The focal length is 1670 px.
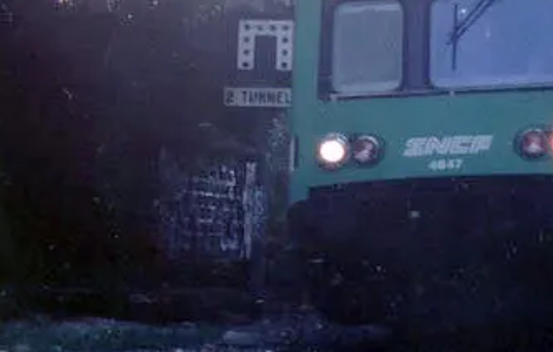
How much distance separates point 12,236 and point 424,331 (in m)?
4.33

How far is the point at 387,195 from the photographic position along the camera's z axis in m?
11.4

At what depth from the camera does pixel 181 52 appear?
16308 millimetres

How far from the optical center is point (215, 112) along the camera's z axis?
653 inches

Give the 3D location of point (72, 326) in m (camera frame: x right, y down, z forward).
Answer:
(-1.66, 1.22, 13.91)

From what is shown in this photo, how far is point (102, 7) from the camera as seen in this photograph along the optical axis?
623 inches

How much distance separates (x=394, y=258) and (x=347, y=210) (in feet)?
1.52

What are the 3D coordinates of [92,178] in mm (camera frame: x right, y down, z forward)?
(-1704, 18, 15713)

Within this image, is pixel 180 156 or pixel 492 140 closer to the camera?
pixel 492 140

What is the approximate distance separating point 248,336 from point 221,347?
76cm

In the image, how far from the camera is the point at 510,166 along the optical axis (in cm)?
1115

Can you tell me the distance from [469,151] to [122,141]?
547cm

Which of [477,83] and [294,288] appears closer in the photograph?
[477,83]

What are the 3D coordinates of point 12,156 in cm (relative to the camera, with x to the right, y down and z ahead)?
(-240, -18, 1549)

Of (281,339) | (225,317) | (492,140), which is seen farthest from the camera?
(225,317)

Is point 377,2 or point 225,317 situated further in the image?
point 225,317

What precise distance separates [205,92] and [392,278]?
16.4ft

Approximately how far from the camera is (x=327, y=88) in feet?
39.1

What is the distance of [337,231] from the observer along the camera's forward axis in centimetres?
1146

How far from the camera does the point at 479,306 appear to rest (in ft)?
39.7

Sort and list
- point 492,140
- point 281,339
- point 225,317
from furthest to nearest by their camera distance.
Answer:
point 225,317 > point 281,339 > point 492,140

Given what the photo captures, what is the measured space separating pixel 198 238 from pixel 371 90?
6.74 meters

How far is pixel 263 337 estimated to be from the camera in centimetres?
1374
